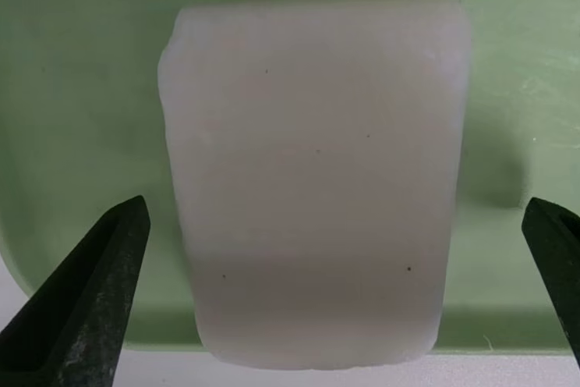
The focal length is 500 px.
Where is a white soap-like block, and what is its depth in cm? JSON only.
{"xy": [312, 177], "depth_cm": 10.2}
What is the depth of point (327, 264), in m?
0.111
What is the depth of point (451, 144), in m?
0.099
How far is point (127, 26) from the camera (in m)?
0.116
